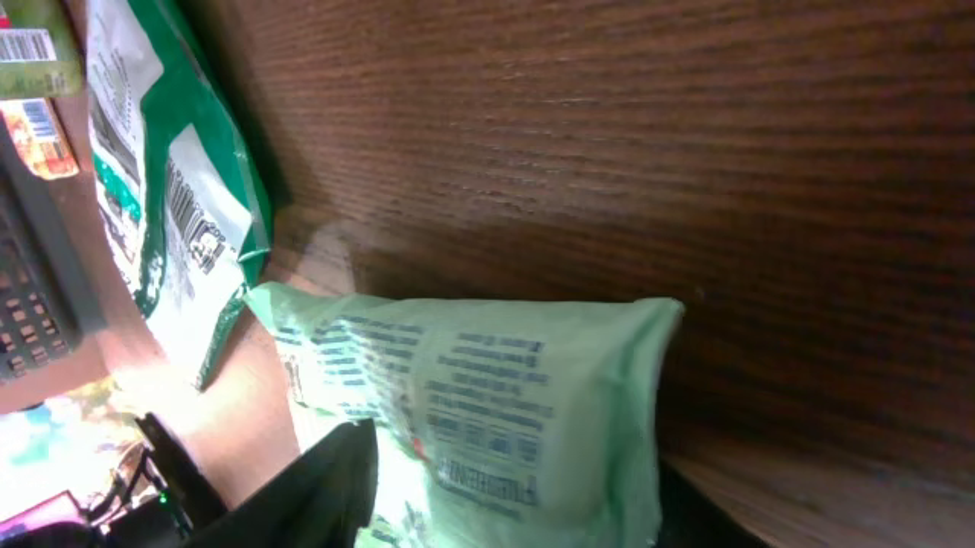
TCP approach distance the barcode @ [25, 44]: 20.0 centimeters
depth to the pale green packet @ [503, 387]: 7.5 centimeters
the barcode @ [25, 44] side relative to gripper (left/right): left
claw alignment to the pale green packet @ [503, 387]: 0.3 centimeters to the right and 2.4 centimeters up
